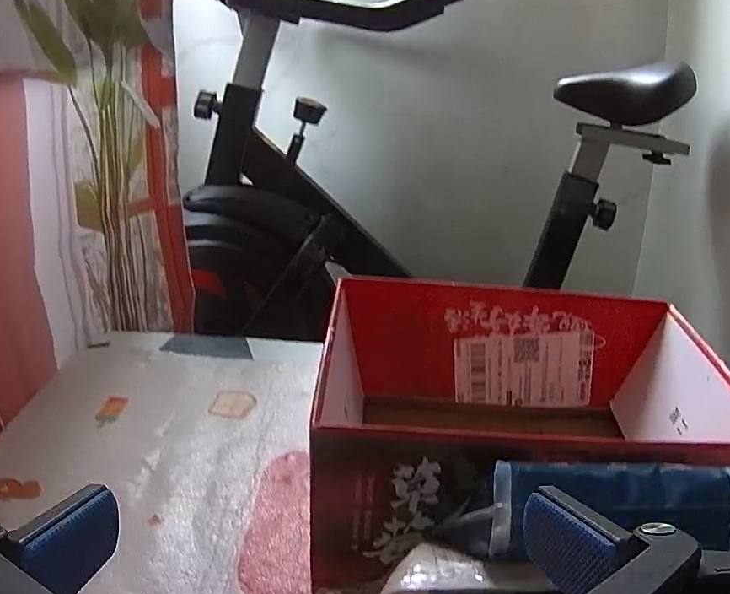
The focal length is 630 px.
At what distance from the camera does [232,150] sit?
3.338 feet

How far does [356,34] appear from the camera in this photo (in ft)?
3.93

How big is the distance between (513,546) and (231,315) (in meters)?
0.91

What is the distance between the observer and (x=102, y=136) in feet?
2.17

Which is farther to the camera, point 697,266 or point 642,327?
point 697,266

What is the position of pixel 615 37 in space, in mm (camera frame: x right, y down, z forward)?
(523, -541, 1155)

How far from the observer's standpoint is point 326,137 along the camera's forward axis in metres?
1.28

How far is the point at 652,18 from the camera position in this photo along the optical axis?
3.698 feet

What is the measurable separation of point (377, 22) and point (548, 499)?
2.380 feet

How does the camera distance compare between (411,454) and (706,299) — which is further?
(706,299)

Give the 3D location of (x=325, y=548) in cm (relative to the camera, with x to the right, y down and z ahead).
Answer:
(-2.3, 15.3, 36.3)

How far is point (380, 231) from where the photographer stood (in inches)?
53.03

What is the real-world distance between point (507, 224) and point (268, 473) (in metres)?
0.96

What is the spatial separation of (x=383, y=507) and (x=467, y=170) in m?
1.03

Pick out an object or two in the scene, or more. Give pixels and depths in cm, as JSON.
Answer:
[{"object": "open red cardboard box", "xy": [541, 441], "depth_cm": 32.6}, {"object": "blue plastic-wrapped soft pack", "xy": [625, 504], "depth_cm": 25.9}, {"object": "table", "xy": [179, 416], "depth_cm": 54.4}]

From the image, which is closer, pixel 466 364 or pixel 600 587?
pixel 600 587

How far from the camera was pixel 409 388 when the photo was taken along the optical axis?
0.56m

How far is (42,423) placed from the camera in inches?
20.24
